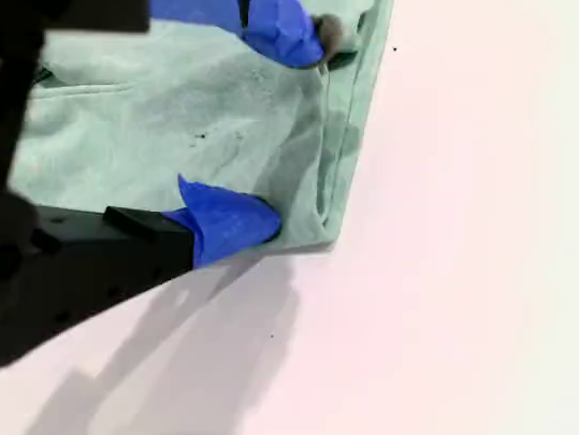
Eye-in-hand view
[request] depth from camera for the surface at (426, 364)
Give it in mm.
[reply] 129 mm
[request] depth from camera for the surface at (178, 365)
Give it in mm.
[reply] 157 mm
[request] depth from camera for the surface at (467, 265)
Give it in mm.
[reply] 142 mm
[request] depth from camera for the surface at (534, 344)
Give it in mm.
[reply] 125 mm
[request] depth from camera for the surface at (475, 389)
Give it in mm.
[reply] 124 mm
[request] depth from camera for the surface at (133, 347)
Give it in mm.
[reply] 169 mm
